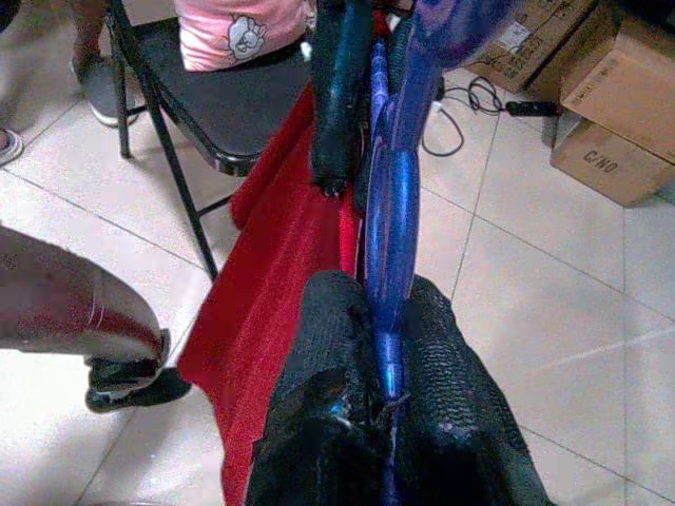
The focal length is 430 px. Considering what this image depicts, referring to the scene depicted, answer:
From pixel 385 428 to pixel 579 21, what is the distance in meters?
1.666

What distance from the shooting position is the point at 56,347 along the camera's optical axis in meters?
0.411

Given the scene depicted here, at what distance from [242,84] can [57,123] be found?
0.567 m

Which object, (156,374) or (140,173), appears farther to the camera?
(140,173)

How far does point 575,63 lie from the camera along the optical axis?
50.99 inches

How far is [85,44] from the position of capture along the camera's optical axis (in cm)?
103.0

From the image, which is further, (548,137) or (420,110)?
(548,137)

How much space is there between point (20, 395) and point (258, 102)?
0.666 metres

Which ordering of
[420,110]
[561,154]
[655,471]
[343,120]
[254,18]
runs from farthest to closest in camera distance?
[561,154] > [655,471] > [254,18] > [343,120] > [420,110]

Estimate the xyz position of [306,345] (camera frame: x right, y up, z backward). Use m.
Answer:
(-0.005, -0.016, -0.068)

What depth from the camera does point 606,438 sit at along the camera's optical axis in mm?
990

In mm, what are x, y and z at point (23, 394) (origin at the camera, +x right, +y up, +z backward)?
(-554, -258, -746)

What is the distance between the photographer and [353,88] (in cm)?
12.6

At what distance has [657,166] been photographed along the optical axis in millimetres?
1257

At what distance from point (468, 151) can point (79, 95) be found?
1.105 meters

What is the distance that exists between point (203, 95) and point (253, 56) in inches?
5.55

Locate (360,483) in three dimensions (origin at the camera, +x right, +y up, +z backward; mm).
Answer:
(3, -30, -55)

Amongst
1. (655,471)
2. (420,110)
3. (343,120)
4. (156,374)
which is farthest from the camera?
(655,471)

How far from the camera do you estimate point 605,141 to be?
1272 millimetres

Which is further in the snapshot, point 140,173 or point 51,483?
point 140,173

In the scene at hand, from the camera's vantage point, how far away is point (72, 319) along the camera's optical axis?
0.400m

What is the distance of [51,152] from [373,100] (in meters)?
1.123

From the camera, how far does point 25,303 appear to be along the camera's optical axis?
35.2 cm
